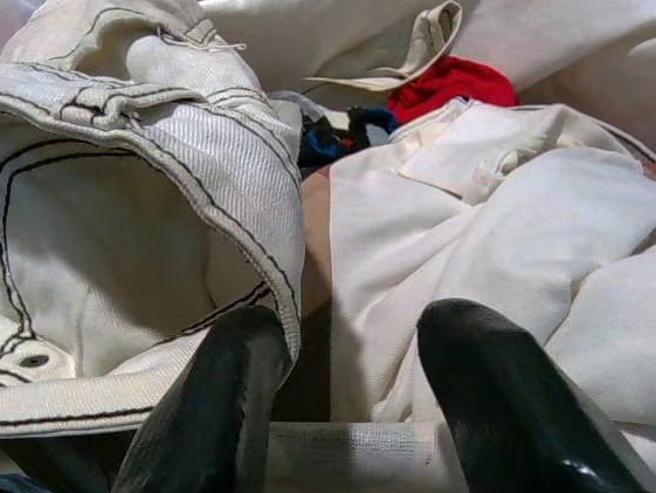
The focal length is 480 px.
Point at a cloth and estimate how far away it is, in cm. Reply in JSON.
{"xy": [454, 77], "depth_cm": 34.8}
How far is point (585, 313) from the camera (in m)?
0.139
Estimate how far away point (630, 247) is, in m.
0.156
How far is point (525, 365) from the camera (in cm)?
7.1
